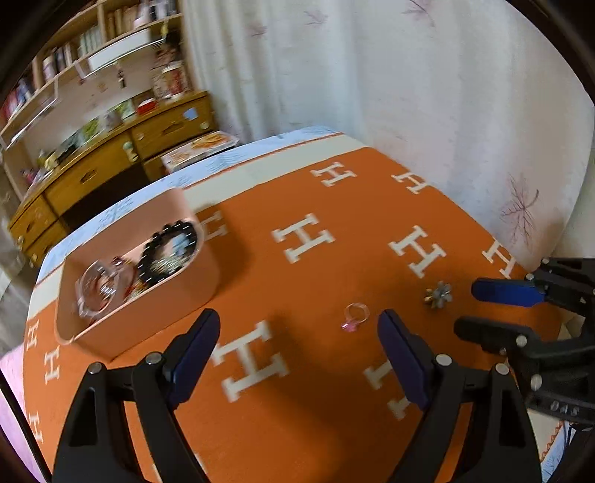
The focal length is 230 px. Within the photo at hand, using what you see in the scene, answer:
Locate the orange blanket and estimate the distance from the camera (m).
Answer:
[297, 260], 0.197 m

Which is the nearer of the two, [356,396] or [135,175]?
[356,396]

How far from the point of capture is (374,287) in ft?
0.566

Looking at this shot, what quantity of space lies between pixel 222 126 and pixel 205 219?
0.757 meters

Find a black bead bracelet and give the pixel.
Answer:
(169, 248)

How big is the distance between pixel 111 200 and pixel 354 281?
1.301 metres

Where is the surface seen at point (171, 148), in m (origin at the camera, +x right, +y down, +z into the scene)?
(-0.516, -0.426, 0.773)

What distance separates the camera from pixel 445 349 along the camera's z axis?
0.131 meters

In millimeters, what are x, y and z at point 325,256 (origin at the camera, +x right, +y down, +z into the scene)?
(26, 4, 197)

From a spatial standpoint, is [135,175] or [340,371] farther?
[135,175]

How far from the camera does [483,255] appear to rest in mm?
179

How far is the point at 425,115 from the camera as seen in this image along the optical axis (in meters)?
0.212

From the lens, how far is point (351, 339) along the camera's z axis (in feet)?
0.484

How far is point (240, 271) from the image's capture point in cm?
19.4

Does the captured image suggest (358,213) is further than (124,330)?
Yes

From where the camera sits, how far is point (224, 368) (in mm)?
140

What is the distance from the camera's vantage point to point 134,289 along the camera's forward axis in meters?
0.174

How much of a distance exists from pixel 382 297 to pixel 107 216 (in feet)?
1.395

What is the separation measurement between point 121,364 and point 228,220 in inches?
7.28
